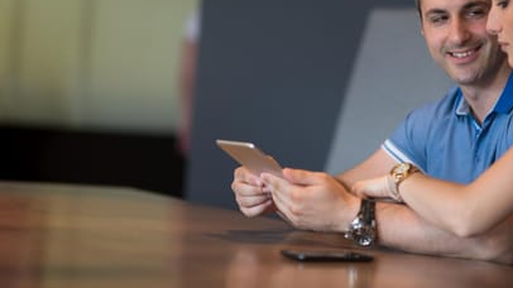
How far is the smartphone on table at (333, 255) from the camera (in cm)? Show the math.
Edges: (282, 255), (373, 257)
Real span ≈ 13.0 cm
Span in the image = sqrt((373 - 282)^2 + (257 - 255)^2) = 91 px
Focal length ≈ 1730 px
Depth = focal length * real span / span in the image = 1730 * 13.0 / 91 = 247.1 cm
